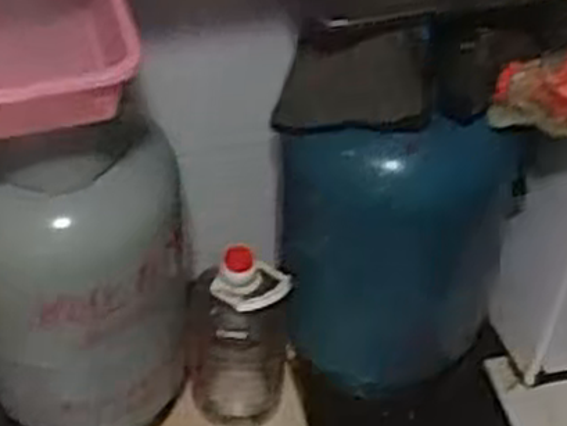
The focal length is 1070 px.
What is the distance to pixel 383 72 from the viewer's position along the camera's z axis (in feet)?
4.083

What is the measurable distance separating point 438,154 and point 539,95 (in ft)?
0.508

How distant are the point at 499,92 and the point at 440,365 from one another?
20.42 inches

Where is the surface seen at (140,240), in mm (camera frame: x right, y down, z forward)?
(-189, 36, 1396)

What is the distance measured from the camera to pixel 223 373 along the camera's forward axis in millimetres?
1563

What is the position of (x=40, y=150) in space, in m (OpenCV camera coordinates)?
(-0.298, -0.077, 1.293)

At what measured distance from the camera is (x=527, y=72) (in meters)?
1.242

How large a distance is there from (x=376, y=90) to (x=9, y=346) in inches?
22.36

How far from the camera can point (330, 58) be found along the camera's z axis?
1.257 meters

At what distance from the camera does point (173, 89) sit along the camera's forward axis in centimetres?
135.9

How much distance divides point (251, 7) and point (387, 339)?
577 millimetres

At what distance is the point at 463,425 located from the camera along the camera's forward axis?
173.3 centimetres

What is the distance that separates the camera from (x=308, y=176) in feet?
4.581

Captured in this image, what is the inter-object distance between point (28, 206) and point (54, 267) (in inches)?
4.70

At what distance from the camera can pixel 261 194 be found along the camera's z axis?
5.273ft

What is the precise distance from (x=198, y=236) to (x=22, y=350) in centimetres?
34.3

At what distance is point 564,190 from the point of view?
1.551 meters

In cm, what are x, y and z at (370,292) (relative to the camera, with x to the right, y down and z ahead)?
(12.2, 11.4, 157.5)
